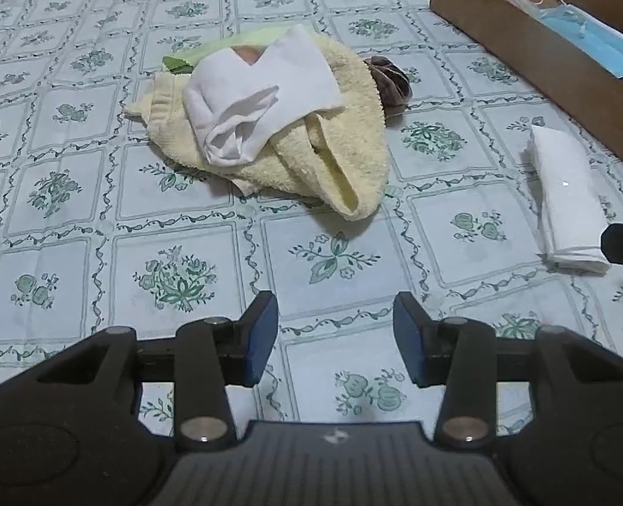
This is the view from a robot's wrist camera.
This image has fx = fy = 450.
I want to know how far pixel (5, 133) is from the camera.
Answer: 0.333 m
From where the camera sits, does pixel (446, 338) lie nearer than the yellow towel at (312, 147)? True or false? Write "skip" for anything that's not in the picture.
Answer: true
